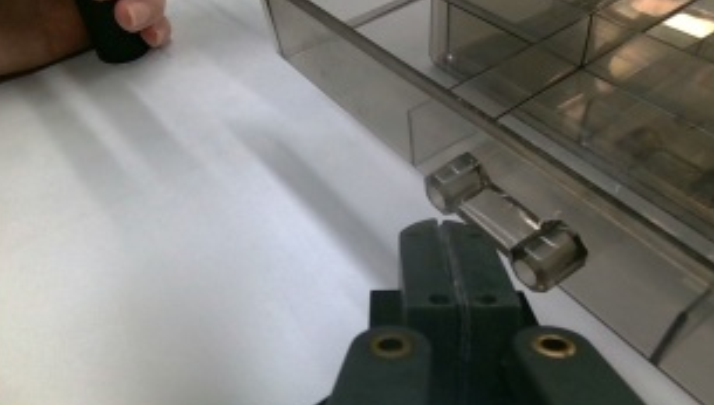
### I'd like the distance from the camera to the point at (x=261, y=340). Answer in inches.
~5 in.

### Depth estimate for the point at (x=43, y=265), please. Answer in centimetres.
~17 cm.

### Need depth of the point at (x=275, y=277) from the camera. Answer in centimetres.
~15 cm.

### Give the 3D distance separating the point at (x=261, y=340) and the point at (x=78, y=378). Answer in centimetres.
~5 cm.

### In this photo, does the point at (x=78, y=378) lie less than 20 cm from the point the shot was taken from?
Yes.

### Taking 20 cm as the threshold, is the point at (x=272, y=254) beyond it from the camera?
No.

